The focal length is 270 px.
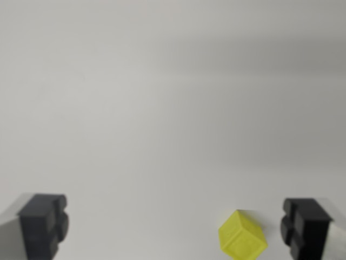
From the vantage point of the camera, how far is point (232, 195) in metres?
0.482

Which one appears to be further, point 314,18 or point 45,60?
point 45,60

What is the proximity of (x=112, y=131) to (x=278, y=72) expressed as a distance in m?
0.284

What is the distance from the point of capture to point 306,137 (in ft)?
1.476

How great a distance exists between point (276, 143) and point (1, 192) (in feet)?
1.623

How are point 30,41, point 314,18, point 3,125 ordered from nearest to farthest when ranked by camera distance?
point 314,18 → point 30,41 → point 3,125

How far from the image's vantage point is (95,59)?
0.436 meters

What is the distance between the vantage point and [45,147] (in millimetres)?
477

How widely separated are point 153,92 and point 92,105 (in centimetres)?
10.4

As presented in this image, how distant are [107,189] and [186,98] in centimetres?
21.5

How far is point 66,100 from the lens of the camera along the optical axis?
0.454 meters

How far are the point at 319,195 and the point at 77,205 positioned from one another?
1.400ft

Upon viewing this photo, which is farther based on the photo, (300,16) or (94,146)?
(94,146)

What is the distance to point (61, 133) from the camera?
1.539 ft

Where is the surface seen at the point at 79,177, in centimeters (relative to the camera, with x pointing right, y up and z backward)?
(-17.4, -8.2, -48.8)

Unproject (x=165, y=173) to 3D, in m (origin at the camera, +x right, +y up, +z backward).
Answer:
(-0.019, -0.073, -0.477)

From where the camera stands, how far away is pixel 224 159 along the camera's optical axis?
466 mm

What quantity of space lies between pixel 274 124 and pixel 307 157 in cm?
8.1

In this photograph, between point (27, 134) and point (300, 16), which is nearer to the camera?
point (300, 16)

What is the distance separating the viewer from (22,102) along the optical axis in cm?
45.9

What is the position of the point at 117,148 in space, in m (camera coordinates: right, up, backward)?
(-0.102, -0.030, -0.470)

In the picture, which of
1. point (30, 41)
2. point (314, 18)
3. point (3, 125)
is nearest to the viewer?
point (314, 18)

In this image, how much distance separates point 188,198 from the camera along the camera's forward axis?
19.19 inches
